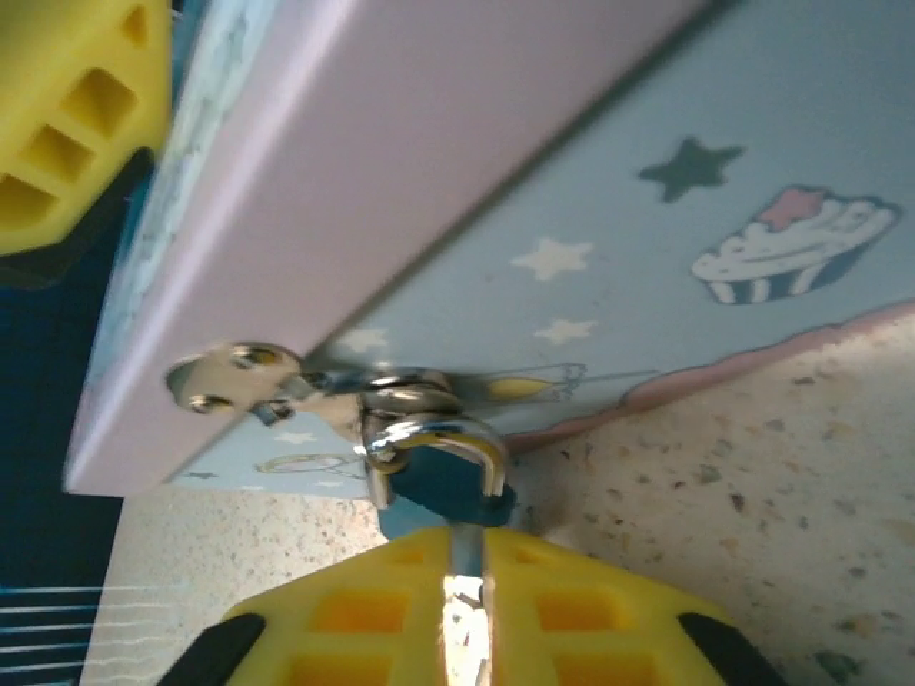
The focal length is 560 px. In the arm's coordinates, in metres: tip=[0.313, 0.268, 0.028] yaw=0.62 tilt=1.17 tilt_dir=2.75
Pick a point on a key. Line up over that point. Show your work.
Key: at (466, 549)
Spot straight below the gripper: (469, 556)
Error right in the picture ≈ -0.002 m
Error up in the picture ≈ 0.001 m
Picture right, in the arm's axes = (cos(yaw), sin(yaw)) = (cos(0.62), sin(0.62)) = (0.814, 0.581)
Picture up, in the arm's axes = (-sin(yaw), cos(yaw)) = (-0.581, 0.814)
Move = error right × picture right + error up × picture up = -0.002 × (0.814, 0.581) + 0.001 × (-0.581, 0.814) = (-0.002, 0.000) m
Target = tip + move = (0.313, 0.268) + (-0.002, 0.000) = (0.311, 0.268) m
Length of the move = √((-0.002)² + 0.000²) = 0.002 m
Lined up before the move (within 0.02 m)? 0.002 < 0.02, so yes
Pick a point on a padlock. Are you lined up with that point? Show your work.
Padlock: at (436, 500)
Spot straight below the gripper: (469, 556)
Error right in the picture ≈ -0.001 m
Error up in the picture ≈ 0.008 m
Picture right, in the arm's axes = (cos(yaw), sin(yaw)) = (cos(0.62), sin(0.62)) = (0.814, 0.581)
Picture up, in the arm's axes = (-sin(yaw), cos(yaw)) = (-0.581, 0.814)
Move = error right × picture right + error up × picture up = -0.001 × (0.814, 0.581) + 0.008 × (-0.581, 0.814) = (-0.005, 0.006) m
Target = tip + move = (0.313, 0.268) + (-0.005, 0.006) = (0.308, 0.274) m
Length of the move = √((-0.005)² + 0.006²) = 0.008 m
Lined up (within 0.02 m)? 0.008 < 0.02, so yes
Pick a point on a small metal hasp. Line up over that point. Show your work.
Small metal hasp: at (236, 375)
Spot straight below the gripper: (469, 556)
Error right in the picture ≈ 0.014 m (measured in the arm's xy plane; from this camera angle, the point appears left of the landing spot)
Error up in the picture ≈ 0.017 m
Picture right, in the arm's axes = (cos(yaw), sin(yaw)) = (cos(0.62), sin(0.62)) = (0.814, 0.581)
Picture up, in the arm's axes = (-sin(yaw), cos(yaw)) = (-0.581, 0.814)
Move = error right × picture right + error up × picture up = 0.014 × (0.814, 0.581) + 0.017 × (-0.581, 0.814) = (0.002, 0.022) m
Target = tip + move = (0.313, 0.268) + (0.002, 0.022) = (0.315, 0.290) m
Length of the move = √(0.002² + 0.022²) = 0.022 m
Lined up before the move (within 0.02 m)? 0.022 ≥ 0.02, so no
